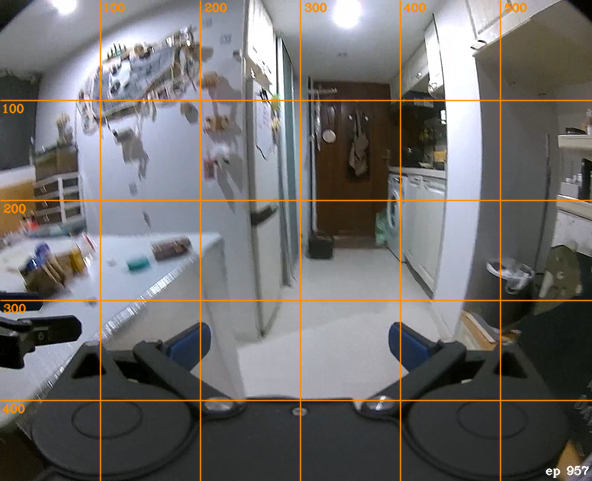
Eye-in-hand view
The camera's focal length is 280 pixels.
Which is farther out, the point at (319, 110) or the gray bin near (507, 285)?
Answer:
Farther: the point at (319, 110)
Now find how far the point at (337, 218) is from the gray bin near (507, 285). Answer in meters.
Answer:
I'd say 2.49 meters.
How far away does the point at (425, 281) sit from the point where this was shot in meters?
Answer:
About 1.91 meters.
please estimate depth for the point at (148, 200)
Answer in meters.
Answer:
That's 1.29 meters.
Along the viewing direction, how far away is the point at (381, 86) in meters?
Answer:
2.81 meters or so.
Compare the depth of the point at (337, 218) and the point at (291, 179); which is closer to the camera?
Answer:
The point at (291, 179) is nearer.
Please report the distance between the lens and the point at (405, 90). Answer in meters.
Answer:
Around 2.22 meters.
